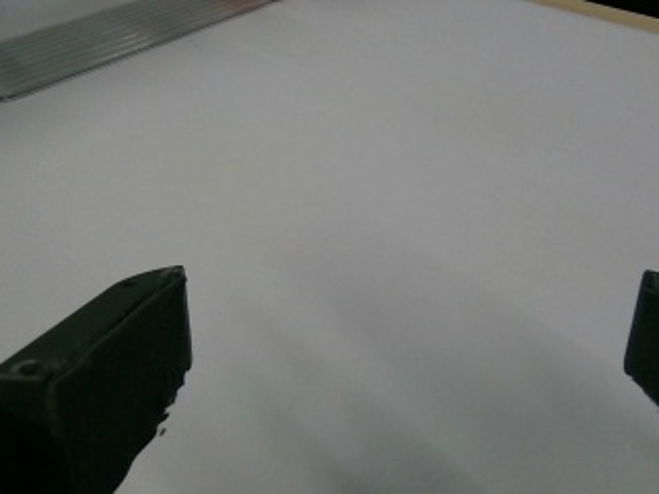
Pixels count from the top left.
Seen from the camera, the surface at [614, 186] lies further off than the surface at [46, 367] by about 15 centimetres.
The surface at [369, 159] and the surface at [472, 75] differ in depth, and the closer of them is the surface at [369, 159].
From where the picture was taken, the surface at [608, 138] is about 23 centimetres away.
